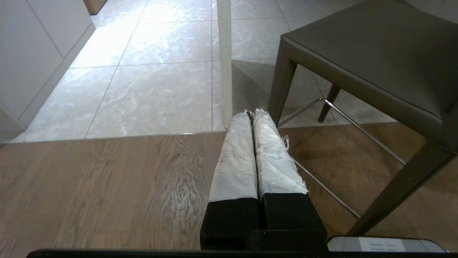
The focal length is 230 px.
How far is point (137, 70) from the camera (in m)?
1.477
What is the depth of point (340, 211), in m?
0.883
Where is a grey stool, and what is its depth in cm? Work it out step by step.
Location: (380, 47)
Edges: (328, 16), (432, 175)
Apparent size = √((432 − 328)² + (175 − 16)²) = 190 px
Actual size ≈ 45.0 cm
Distance from the camera = focal length × actual size ÷ apparent size = 230 × 45.0 ÷ 190 = 54.5 cm
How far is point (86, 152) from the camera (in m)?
1.076
